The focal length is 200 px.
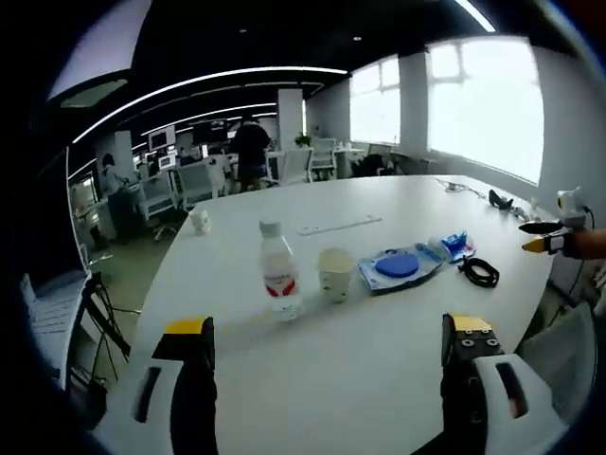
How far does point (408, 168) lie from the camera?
2565 millimetres

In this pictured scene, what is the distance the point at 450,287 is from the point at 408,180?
1.050 metres

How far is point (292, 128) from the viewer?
5.166 meters

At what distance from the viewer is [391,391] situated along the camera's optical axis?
0.194m

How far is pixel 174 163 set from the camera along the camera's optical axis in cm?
247.0

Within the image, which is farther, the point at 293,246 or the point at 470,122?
the point at 470,122

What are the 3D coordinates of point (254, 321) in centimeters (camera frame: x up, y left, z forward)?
(-15.5, 11.7, 31.5)

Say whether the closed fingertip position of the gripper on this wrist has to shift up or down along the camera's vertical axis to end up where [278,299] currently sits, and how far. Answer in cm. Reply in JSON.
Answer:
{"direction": "down", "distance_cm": 4.9}

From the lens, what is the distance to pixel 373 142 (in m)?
3.707

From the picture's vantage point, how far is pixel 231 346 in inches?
10.39

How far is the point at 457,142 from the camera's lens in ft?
6.532

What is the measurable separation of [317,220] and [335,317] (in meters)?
0.406

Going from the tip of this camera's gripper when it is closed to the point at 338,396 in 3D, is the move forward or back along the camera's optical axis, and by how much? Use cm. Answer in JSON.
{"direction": "forward", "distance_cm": 7.3}

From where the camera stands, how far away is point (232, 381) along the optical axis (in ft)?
0.683

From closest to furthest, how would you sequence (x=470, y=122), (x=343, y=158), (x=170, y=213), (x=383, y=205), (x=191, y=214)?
(x=191, y=214) → (x=383, y=205) → (x=470, y=122) → (x=170, y=213) → (x=343, y=158)

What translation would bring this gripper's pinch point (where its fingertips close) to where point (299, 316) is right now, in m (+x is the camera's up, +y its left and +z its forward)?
(-0.094, 0.035, 0.206)

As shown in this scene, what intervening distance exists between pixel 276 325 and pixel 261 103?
21.077ft

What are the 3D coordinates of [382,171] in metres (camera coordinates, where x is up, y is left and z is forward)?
(0.873, -0.852, 2.621)

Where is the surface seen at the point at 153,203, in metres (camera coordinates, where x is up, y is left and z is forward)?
(0.389, 2.144, 1.884)

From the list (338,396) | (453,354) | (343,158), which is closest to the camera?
(453,354)

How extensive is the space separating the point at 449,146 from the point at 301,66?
3.277 meters

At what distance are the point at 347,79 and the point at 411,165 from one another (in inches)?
123.57

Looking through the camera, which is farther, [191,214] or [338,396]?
[191,214]

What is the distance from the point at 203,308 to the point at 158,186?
2586 millimetres

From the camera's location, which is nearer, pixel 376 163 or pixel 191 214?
pixel 191 214

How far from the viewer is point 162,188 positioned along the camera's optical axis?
1968 millimetres

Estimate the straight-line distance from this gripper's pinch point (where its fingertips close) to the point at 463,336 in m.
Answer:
0.090
